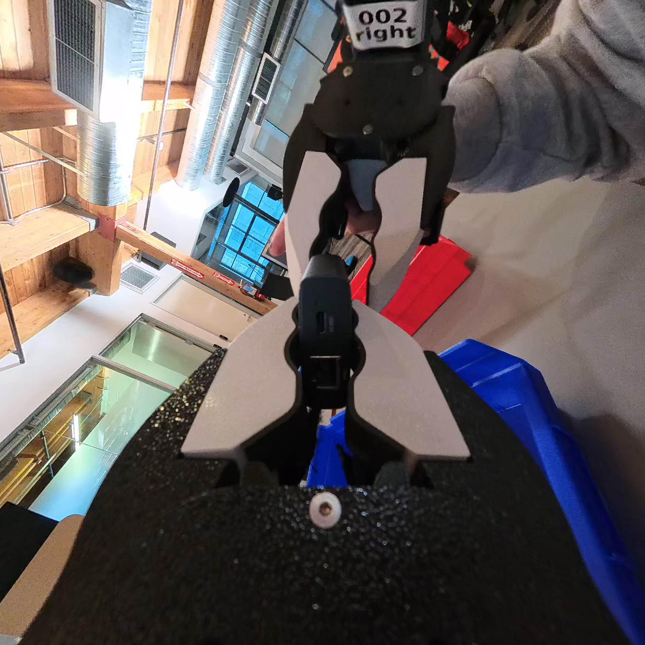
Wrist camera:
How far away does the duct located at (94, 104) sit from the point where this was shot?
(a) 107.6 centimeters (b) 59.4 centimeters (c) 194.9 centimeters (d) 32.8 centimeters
c

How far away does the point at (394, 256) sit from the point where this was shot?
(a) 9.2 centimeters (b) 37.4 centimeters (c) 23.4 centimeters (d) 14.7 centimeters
d

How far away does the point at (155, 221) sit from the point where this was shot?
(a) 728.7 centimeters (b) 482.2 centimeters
b

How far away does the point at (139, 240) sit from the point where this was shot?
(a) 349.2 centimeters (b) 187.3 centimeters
a

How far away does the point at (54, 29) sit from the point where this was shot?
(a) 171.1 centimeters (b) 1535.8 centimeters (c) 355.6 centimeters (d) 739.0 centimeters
a

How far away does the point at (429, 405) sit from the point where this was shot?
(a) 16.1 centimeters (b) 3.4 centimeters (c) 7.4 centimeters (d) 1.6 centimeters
c

